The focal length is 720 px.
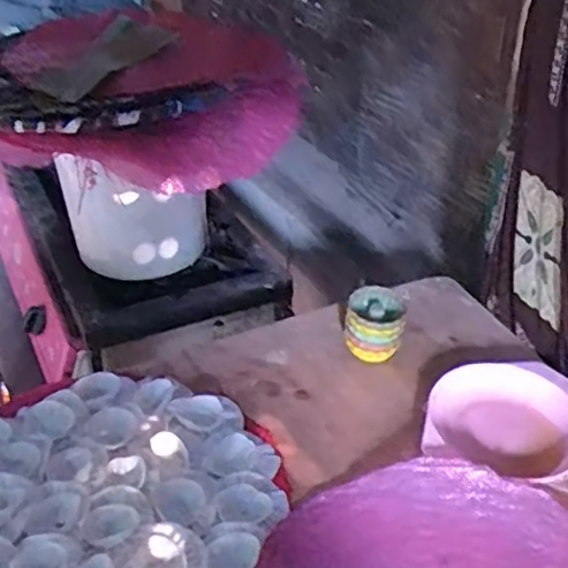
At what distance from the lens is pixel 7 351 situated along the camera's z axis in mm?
1181

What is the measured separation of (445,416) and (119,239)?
524 mm

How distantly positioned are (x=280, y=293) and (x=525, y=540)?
54.1 cm

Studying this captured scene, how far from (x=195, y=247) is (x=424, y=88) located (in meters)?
0.48

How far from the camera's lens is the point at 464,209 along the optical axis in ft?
3.73

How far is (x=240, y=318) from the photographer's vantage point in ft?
3.45

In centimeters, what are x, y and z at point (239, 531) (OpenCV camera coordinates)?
(-3.8, 20.7, 59.9)

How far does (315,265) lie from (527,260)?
647 mm

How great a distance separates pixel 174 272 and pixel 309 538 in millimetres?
562

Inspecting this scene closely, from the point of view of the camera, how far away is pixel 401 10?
1.15m

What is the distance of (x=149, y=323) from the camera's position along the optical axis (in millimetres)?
979

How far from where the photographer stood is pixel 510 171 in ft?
2.60

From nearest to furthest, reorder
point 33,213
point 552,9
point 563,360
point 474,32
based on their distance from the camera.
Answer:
point 552,9
point 563,360
point 474,32
point 33,213

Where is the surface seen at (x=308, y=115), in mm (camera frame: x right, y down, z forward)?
(51, -359, 1543)

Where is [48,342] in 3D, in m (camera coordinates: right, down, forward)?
(-0.347, 0.087, 1.056)

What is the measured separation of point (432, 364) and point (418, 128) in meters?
0.59

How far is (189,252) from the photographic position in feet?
3.48

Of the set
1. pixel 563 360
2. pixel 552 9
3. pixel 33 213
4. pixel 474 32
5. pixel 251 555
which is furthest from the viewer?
pixel 33 213

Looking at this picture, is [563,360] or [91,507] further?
[563,360]

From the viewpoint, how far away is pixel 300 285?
1.44 meters

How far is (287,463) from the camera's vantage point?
67.8cm

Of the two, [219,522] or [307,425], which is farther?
[307,425]
